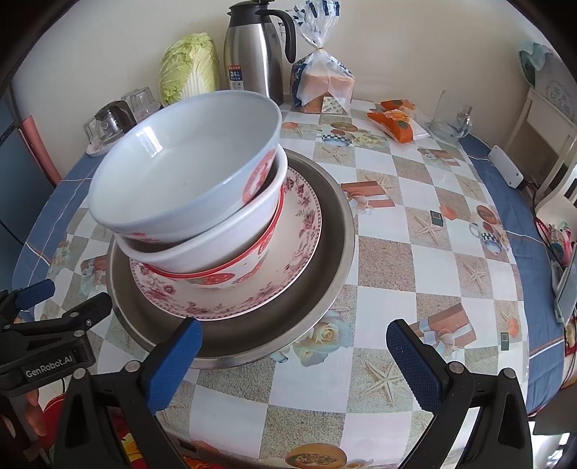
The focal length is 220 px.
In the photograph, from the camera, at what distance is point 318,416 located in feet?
0.489

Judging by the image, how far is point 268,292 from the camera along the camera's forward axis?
159mm

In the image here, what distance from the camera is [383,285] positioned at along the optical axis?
0.212 metres

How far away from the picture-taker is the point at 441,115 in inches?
14.12

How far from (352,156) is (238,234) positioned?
0.286 metres

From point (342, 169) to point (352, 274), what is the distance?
166mm

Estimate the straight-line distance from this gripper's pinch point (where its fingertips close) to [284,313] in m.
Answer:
0.017

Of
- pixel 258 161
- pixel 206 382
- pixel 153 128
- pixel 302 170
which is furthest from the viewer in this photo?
pixel 302 170

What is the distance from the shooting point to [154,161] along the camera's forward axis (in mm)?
123

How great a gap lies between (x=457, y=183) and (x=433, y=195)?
0.089 m

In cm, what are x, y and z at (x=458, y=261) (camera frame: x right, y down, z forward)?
(20.9, 0.9, 22.3)

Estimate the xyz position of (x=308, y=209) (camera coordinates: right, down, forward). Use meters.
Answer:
(0.014, -0.041, 0.196)

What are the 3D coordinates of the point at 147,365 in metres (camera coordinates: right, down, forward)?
(-0.055, 0.042, 0.063)

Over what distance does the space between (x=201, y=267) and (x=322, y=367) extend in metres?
0.134

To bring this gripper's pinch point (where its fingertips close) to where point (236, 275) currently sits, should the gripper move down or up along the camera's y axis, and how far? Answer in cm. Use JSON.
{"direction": "up", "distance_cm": 2.4}

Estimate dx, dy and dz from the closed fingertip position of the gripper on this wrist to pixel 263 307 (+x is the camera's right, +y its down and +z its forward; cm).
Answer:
(-2.1, 0.0, 1.8)

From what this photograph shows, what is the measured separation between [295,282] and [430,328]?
15.3 centimetres

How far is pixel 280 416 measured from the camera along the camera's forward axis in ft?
0.491

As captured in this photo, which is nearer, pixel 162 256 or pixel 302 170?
pixel 162 256

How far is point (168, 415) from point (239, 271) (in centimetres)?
16.5

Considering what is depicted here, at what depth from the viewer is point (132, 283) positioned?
0.507 feet

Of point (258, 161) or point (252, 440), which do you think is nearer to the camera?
point (258, 161)

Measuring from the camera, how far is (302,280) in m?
0.156

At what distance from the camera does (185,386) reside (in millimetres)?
159

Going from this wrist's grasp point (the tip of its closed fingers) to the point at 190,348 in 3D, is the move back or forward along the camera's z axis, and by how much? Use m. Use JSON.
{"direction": "back", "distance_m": 0.042}

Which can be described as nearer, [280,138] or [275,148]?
[275,148]

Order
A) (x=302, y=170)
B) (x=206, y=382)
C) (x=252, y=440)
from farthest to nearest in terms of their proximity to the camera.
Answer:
(x=302, y=170), (x=206, y=382), (x=252, y=440)
